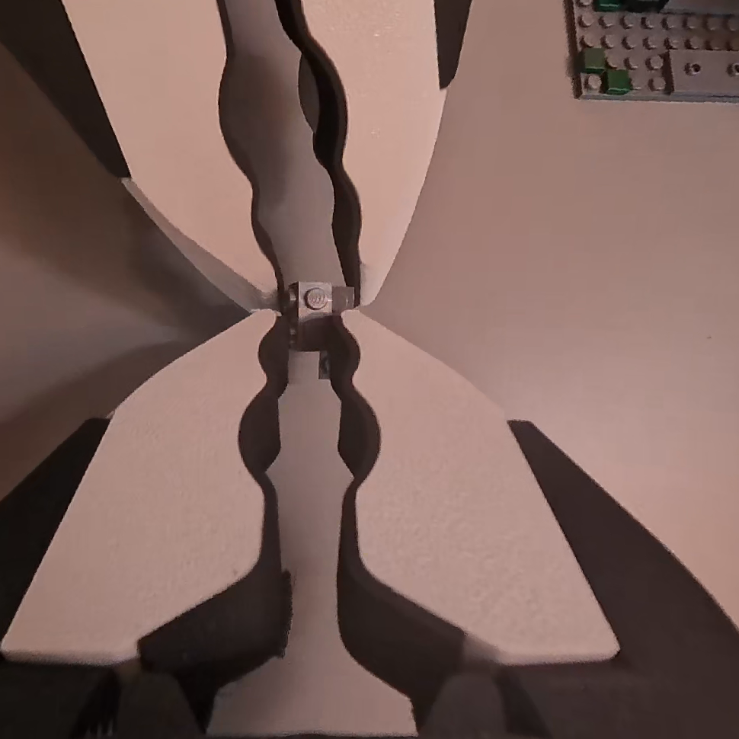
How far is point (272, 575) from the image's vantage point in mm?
73

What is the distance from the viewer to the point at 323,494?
192 millimetres

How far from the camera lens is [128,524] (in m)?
0.07

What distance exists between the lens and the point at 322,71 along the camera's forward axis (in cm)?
12.3

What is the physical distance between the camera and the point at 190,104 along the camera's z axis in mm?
116
